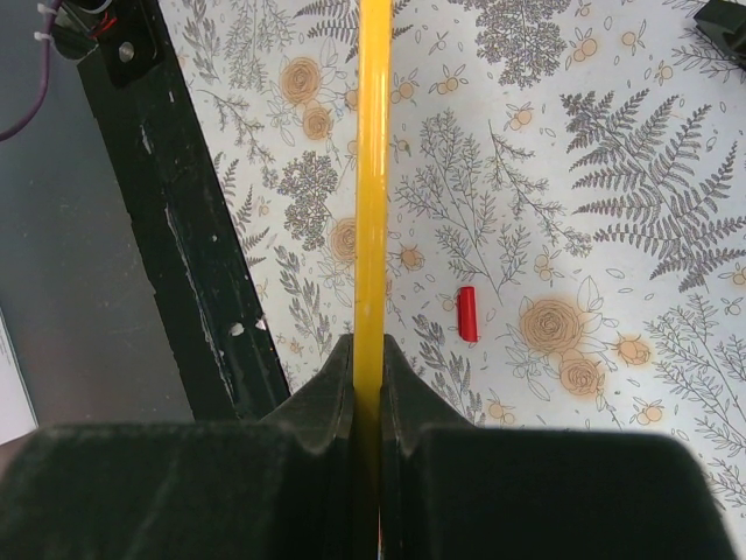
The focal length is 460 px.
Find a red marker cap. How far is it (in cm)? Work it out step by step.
Pixel: (467, 296)
Edge pixels: (465, 287), (468, 341)
Size in pixels = √((468 - 465)² + (341 - 287)²) = 54 px
True size ≈ 4.1 cm
Distance from the camera = focal length × true size / size in pixels = 460 × 4.1 / 54 = 34.9 cm
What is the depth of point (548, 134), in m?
0.324
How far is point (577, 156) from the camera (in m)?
0.319
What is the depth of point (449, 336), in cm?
36.2
